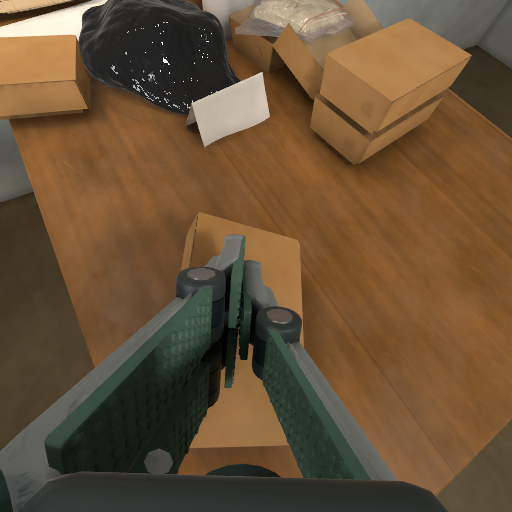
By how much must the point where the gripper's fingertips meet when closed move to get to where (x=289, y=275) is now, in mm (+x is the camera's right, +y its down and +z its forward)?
(38, -5, 67)

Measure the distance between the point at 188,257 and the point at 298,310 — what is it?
97 mm

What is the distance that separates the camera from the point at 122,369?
6.3 centimetres

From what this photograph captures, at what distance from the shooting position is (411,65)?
12.57 inches

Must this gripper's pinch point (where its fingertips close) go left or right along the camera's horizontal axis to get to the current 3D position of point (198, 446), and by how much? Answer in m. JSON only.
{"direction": "left", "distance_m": 0.024}

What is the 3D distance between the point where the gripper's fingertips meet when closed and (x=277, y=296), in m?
0.06

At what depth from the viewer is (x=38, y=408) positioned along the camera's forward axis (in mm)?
855

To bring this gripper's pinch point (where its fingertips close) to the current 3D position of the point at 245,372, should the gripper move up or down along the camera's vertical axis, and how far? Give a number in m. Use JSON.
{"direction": "down", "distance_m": 0.057}

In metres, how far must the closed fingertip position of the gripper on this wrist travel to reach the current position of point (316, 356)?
0.13

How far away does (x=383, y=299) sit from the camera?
297mm

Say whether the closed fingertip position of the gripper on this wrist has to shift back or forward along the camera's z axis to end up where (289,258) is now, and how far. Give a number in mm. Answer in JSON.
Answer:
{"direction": "forward", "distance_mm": 75}

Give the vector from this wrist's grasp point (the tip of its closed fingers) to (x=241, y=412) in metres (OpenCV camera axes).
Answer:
(0.000, 0.078, 0.007)

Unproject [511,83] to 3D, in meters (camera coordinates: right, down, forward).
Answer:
(1.688, -1.140, 1.884)

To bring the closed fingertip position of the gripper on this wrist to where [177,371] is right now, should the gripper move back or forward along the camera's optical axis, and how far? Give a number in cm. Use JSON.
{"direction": "back", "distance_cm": 8.9}

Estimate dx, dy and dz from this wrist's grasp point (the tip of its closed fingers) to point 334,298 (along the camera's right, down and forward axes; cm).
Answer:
(9.0, 2.2, 11.9)

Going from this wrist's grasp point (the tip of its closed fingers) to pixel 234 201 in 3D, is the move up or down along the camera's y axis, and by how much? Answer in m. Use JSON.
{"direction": "up", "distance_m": 0.086}

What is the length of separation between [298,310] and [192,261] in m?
0.09

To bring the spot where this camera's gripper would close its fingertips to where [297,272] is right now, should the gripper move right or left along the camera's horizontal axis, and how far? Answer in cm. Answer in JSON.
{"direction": "right", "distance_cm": 4.5}

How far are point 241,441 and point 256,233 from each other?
0.15 m

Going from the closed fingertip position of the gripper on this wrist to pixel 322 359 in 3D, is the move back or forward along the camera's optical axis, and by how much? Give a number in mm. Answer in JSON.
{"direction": "forward", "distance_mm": 91}
